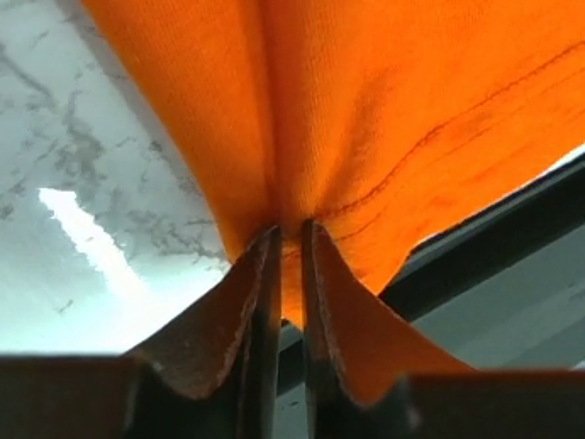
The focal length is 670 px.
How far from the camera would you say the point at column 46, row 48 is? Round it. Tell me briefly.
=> 10 cm.
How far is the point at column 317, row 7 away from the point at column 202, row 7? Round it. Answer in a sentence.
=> I get 2 cm.
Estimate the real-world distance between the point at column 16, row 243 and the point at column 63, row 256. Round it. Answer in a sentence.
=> The distance is about 1 cm.
